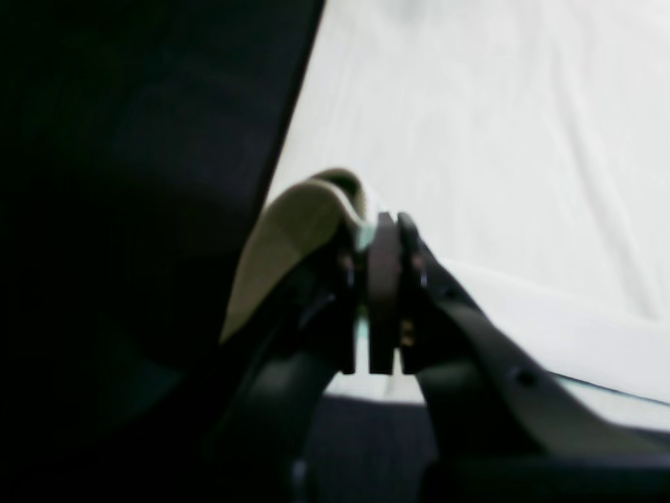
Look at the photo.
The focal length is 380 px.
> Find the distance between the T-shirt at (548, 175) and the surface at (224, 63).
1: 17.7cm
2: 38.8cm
1: 17.7cm
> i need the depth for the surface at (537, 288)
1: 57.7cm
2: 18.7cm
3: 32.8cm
2: 18.7cm
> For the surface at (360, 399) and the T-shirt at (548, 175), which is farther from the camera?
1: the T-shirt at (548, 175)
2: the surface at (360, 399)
1: the T-shirt at (548, 175)
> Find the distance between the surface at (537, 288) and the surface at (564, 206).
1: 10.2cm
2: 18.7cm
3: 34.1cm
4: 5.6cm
4: 5.6cm
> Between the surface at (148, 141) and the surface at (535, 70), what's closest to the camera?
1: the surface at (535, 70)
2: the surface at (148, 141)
2: the surface at (148, 141)
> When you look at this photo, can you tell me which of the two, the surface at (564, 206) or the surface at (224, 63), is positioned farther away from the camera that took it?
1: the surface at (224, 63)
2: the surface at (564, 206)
2: the surface at (564, 206)
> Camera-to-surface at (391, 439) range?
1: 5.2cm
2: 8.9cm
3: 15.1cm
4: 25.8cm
3: 15.1cm
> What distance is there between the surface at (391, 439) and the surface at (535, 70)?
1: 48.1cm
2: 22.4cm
2: 22.4cm
